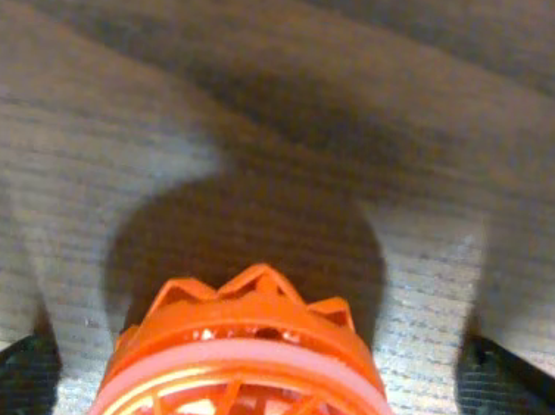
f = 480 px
What depth does the camera see the orange toy at (243, 378) at?
=> 0.065 m
